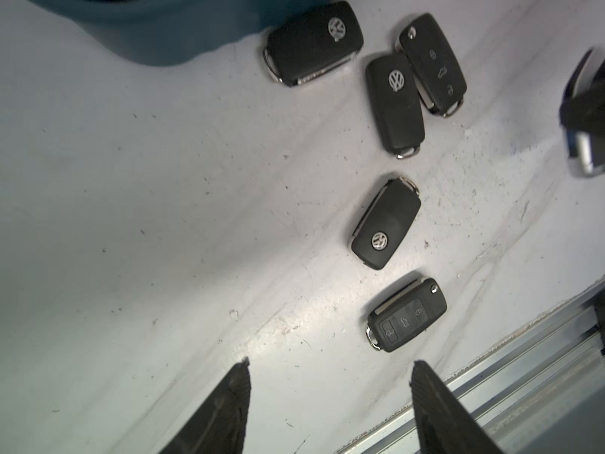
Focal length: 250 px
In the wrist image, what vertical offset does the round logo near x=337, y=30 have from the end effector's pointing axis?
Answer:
In end-effector coordinates, the vertical delta from the gripper's pointing axis to the round logo near x=337, y=30 is 0.120 metres up.
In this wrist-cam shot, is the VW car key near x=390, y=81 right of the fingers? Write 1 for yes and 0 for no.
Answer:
1
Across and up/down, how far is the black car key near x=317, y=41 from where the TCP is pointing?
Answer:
In its own frame, the gripper should go toward the black car key near x=317, y=41 by 0.001 metres to the left and 0.114 metres up.
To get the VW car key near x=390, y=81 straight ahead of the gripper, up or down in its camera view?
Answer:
In this camera frame, the fingers aim at the VW car key near x=390, y=81 once they move up.
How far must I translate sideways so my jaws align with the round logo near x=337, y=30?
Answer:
The arm's lateral step to align the jaws with the round logo near x=337, y=30 is 0.012 metres to the right.
